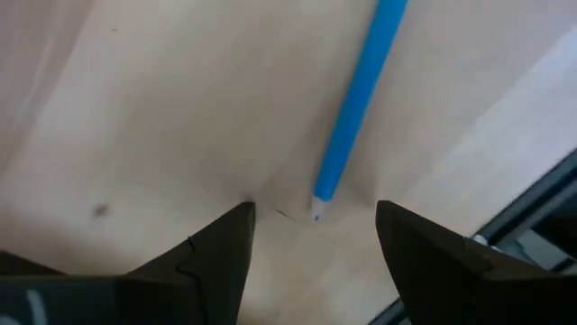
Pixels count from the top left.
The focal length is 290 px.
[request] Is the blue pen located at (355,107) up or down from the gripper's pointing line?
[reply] up
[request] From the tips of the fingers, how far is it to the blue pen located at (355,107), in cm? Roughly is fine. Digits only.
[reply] 4
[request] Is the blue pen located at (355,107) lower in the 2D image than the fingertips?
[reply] no
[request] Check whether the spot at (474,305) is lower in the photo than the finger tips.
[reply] yes
